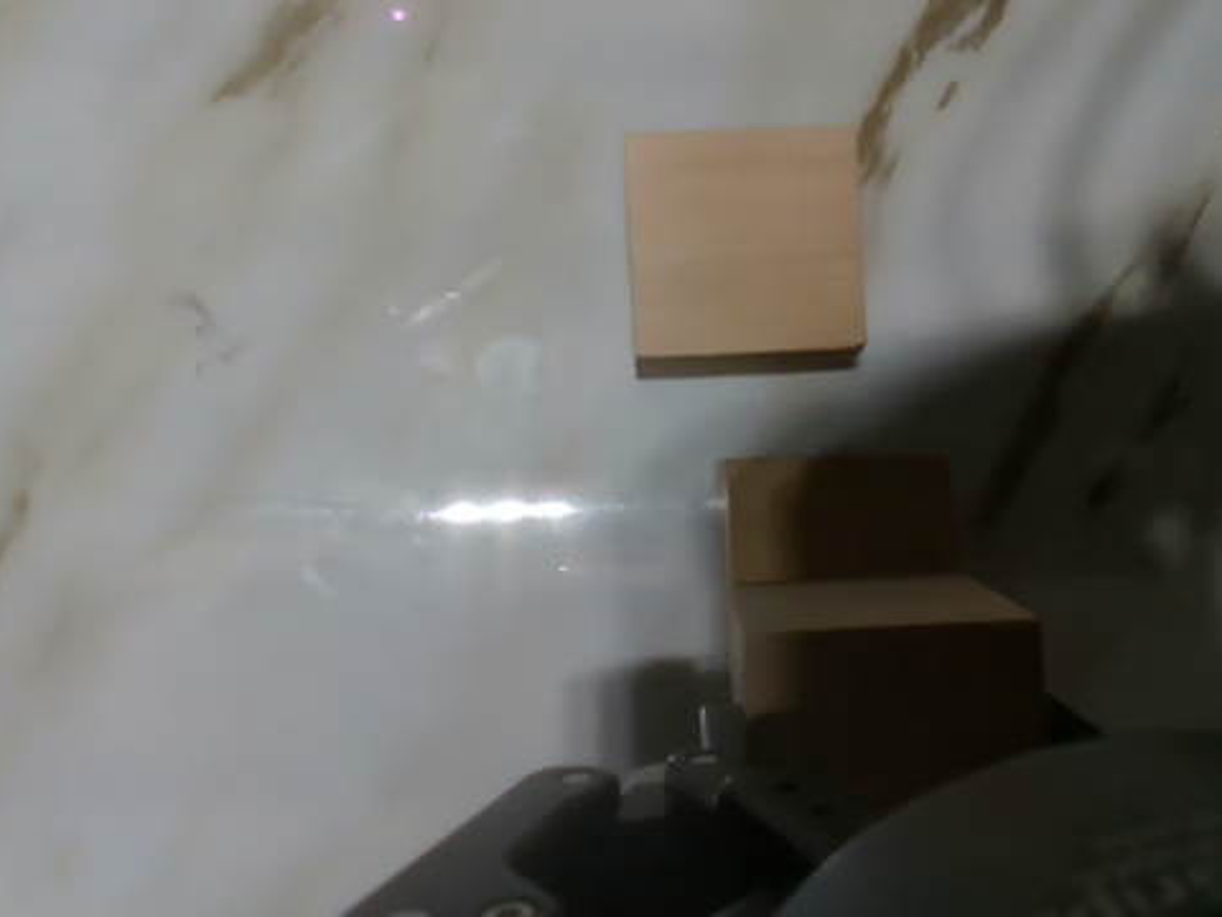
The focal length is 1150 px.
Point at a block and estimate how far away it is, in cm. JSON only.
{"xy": [742, 194], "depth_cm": 24.5}
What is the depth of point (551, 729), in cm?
28.8
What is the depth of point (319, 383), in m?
0.29
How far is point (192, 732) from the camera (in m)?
0.28
